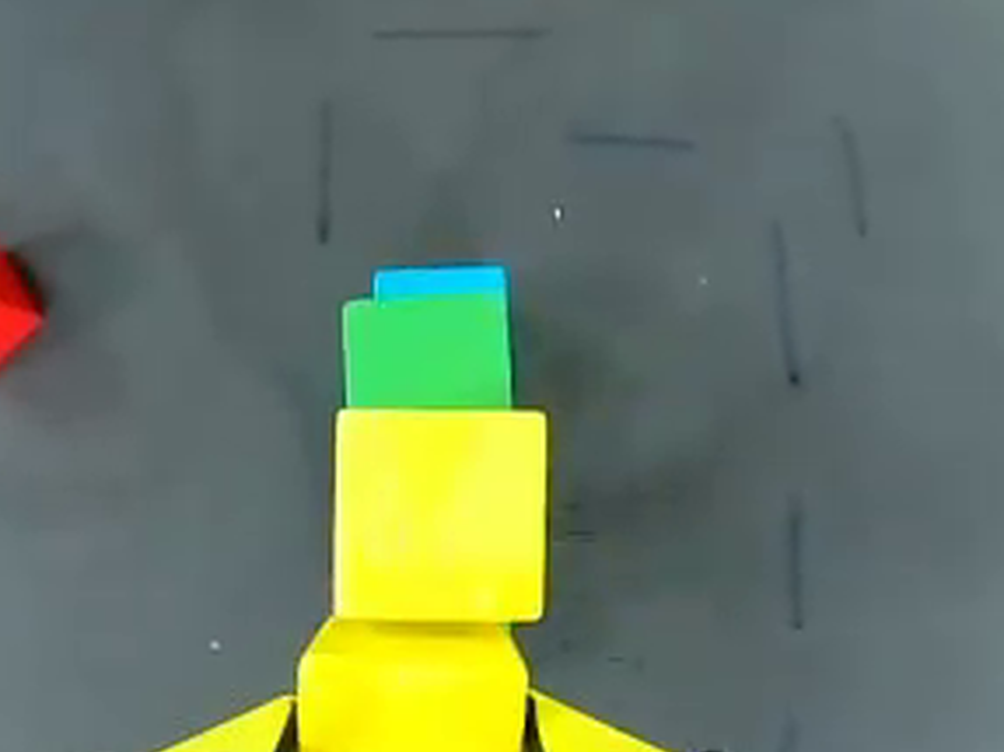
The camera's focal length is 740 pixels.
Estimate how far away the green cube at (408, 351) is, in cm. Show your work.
Real span ≈ 3.0 cm
Edges: (344, 351), (508, 351)
Span in pixels = 508 - 344 = 164 px
Distance = focal length * real span / span in pixels = 740 * 3.0 / 164 = 13.5 cm
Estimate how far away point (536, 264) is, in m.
0.196
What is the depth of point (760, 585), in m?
0.191
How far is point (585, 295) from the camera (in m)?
0.195
